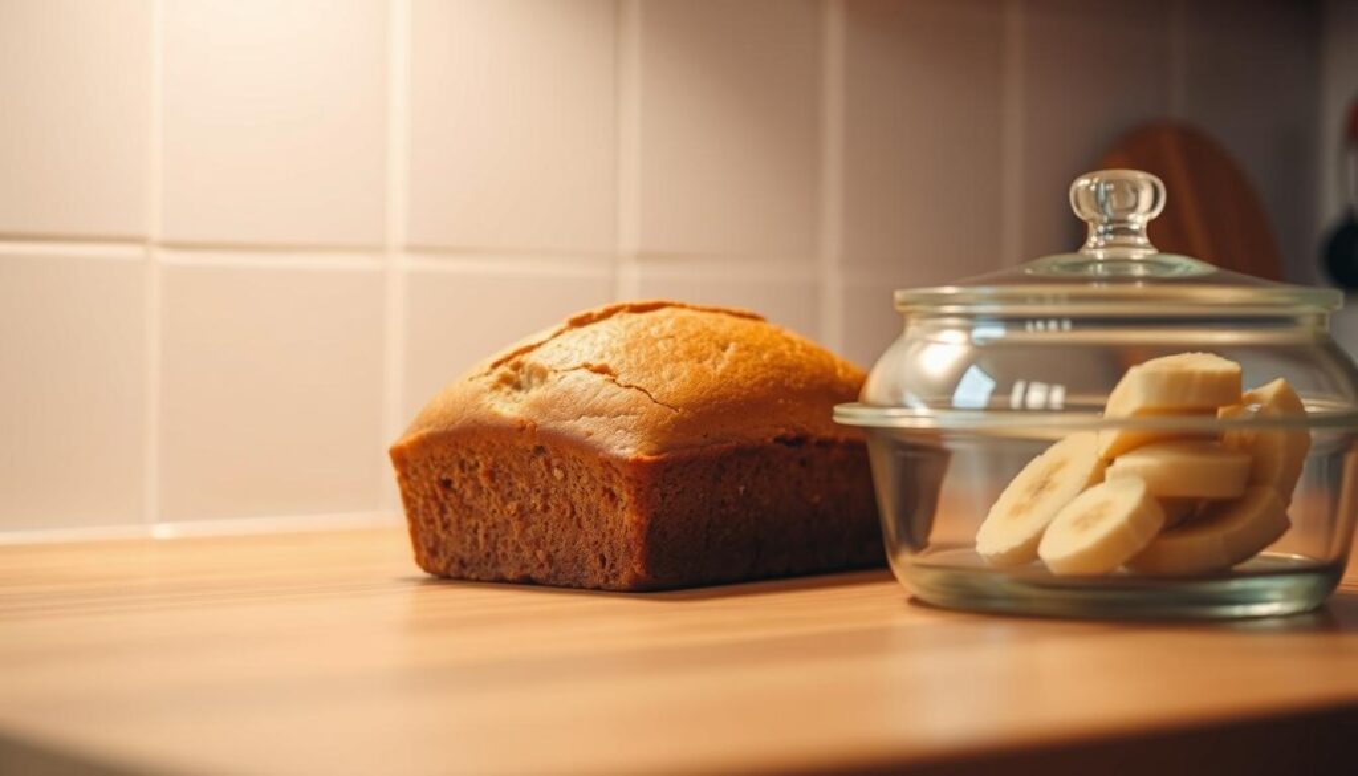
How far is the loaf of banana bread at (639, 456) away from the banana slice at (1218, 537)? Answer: 19.2 cm or so.
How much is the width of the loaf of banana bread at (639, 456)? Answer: Something like 9.5 cm.
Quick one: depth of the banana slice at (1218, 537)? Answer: That's 80.7 cm.
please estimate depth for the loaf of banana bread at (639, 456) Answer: Maybe 89.3 cm.
